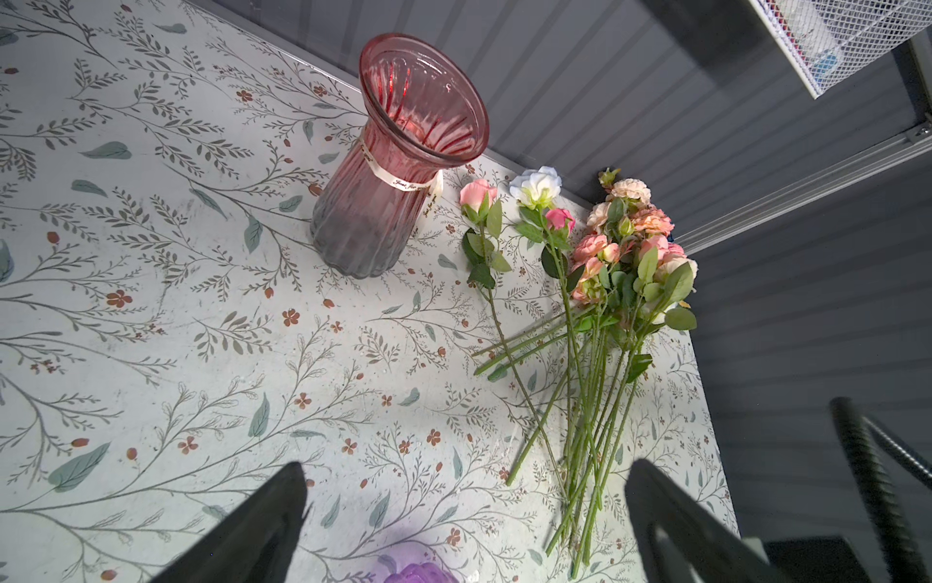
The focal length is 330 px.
Operator: what side of the pink rose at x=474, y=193 is the gripper on, horizontally speaking, in this image?
Robot: left
Operator: Does sliding the pink rose across to the pink vase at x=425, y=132 bring it closer to the camera or take it farther from the camera?
Robot: closer
Operator: Should the gripper move down or up in the image to stay away from the pink vase?
Robot: down
Operator: Which way should the gripper move sideways to line up with the pink vase, left or right?
Robot: left
